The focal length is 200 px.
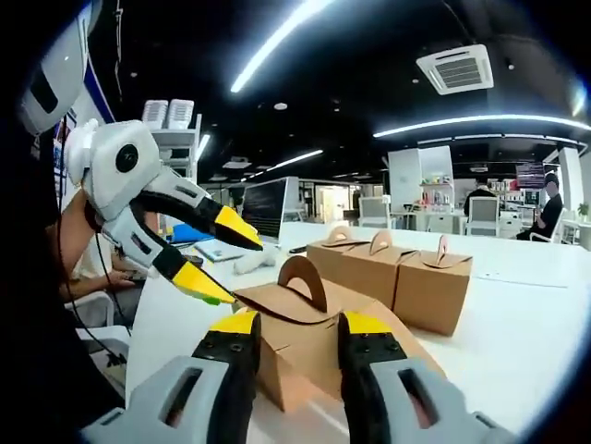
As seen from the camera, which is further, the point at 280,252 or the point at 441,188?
the point at 441,188

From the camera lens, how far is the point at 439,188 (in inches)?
118.49

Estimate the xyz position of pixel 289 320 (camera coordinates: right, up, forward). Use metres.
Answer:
(-0.006, -0.065, 0.118)

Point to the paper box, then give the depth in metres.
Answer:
(305, 342), 0.099 metres

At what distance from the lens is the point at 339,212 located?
17.280 ft

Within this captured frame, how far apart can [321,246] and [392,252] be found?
0.131m

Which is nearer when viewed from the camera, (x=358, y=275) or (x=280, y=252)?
(x=358, y=275)

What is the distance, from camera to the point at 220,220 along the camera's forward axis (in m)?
0.155

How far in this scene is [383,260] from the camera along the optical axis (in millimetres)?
241

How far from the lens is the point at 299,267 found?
151mm

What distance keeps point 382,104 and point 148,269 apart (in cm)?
348.7

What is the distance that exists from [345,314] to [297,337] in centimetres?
3.2

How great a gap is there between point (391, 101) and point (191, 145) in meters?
3.014

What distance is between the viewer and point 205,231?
0.166 m

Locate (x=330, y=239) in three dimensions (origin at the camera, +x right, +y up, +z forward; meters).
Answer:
(0.058, -0.029, 0.359)

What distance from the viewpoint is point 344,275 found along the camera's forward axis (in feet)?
0.958

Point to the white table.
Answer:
[517,361]

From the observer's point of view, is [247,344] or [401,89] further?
[401,89]

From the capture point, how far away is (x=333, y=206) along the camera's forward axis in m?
5.277
